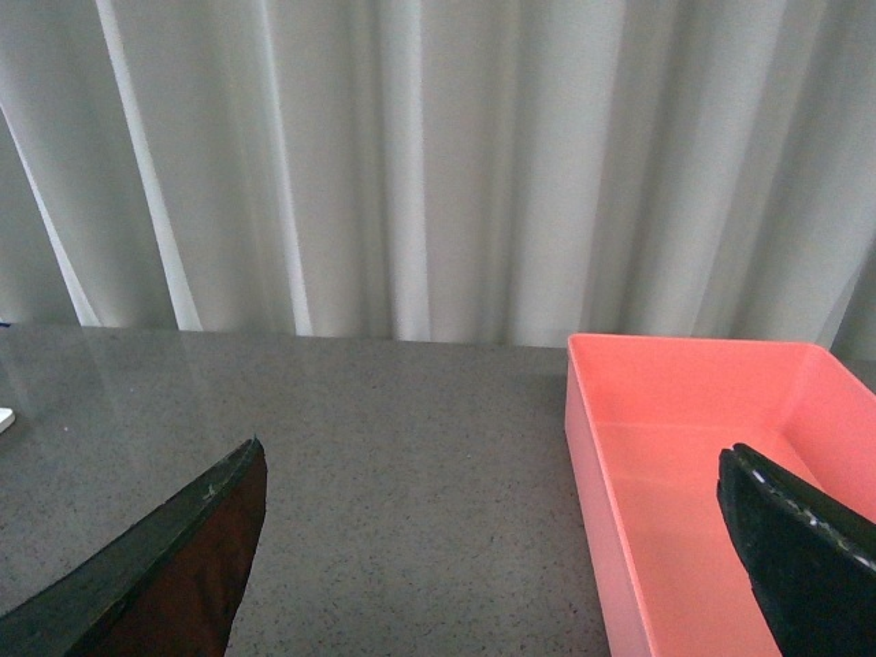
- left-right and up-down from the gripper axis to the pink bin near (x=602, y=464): 10.2 cm right, 19.0 cm down
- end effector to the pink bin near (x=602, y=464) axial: 19.9 cm
